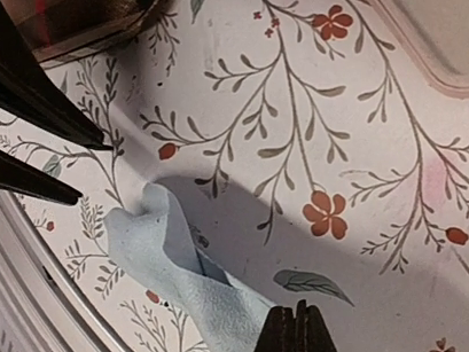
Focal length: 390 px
the light-blue cloth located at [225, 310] approach depth from the jaw tips (millimetres) = 15
